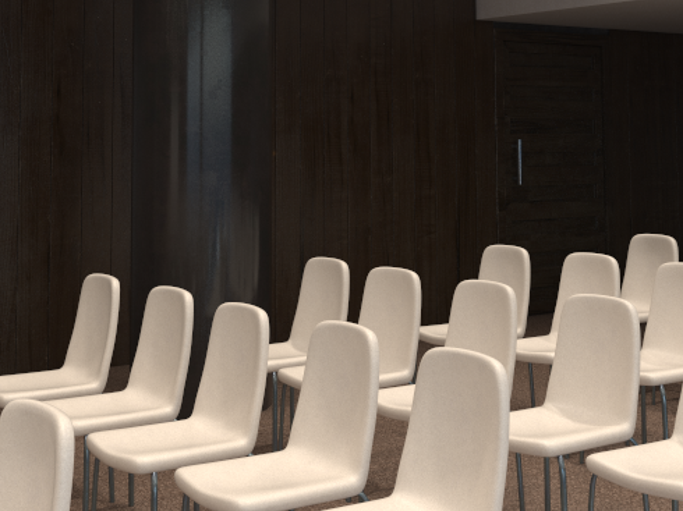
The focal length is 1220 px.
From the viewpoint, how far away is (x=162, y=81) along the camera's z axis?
21.7 feet

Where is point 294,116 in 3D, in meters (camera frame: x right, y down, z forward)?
(-0.34, -1.02, 8.95)

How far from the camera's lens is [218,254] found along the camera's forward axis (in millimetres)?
6670

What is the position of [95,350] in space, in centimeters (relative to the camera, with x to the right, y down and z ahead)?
(-107, 40, 547)

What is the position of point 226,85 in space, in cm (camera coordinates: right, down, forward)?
(-63, -92, 660)

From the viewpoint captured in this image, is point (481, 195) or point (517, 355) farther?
point (481, 195)

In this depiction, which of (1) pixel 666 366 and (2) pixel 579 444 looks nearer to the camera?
(2) pixel 579 444

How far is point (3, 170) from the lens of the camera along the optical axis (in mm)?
7732

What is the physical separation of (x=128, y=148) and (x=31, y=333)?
1.34 meters

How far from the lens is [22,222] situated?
783 centimetres

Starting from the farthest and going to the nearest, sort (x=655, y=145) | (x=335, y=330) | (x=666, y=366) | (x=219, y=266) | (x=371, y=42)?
(x=655, y=145)
(x=371, y=42)
(x=219, y=266)
(x=666, y=366)
(x=335, y=330)

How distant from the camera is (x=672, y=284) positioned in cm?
592

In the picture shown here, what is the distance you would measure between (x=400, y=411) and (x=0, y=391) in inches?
64.8

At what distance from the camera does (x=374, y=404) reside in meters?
3.86

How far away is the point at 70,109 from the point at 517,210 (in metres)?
4.07

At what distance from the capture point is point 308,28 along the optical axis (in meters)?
8.96

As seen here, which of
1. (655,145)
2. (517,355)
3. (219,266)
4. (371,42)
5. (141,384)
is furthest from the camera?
(655,145)

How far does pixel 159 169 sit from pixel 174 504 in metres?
2.05

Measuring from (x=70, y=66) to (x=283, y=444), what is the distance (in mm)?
3104

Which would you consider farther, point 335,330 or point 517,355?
point 517,355

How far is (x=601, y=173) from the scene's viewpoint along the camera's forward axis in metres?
10.9

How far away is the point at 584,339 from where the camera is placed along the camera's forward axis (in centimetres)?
476

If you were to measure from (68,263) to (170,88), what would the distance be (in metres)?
1.93
